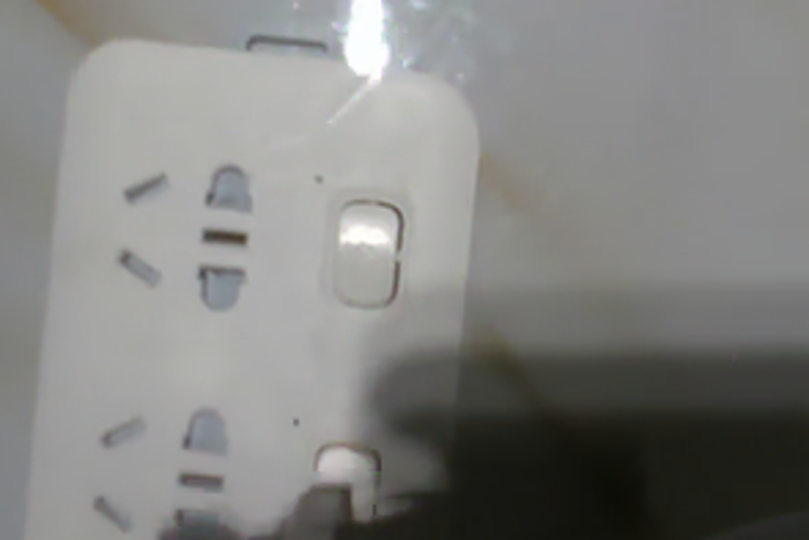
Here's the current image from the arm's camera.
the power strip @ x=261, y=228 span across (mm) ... 72
